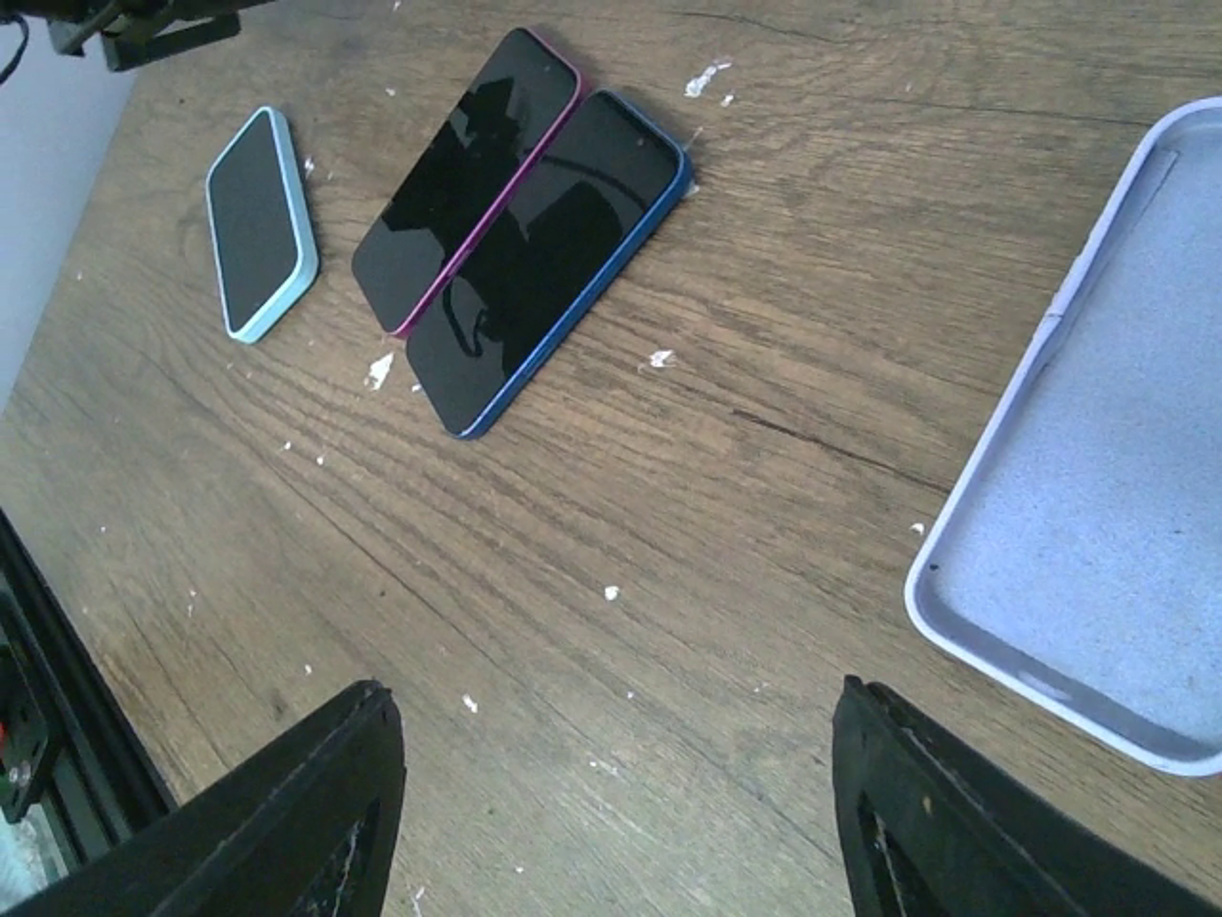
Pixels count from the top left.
Q: closest to cam between the phone case at (302,276) and the blue-edged phone at (613,172)?
A: The blue-edged phone
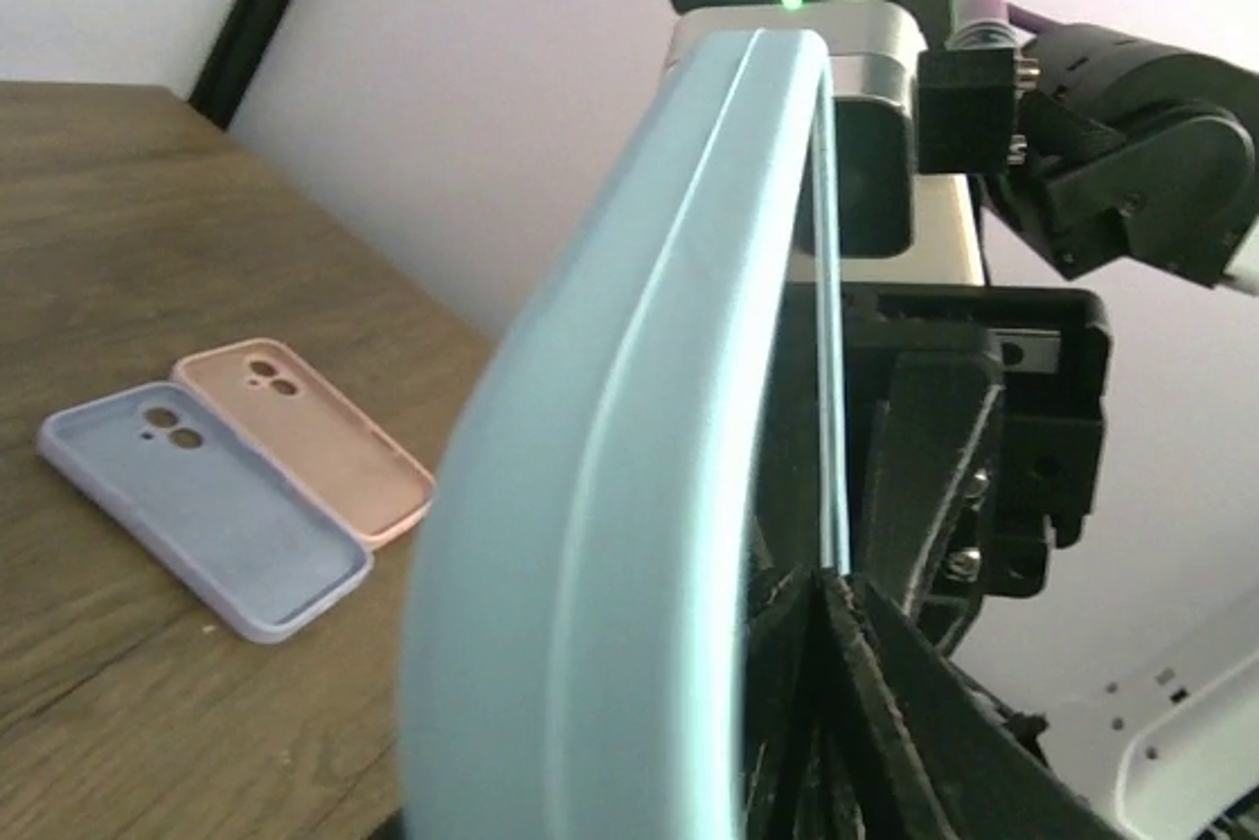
Q: closest to cam between the pink-edged phone and the lilac case?
A: The lilac case
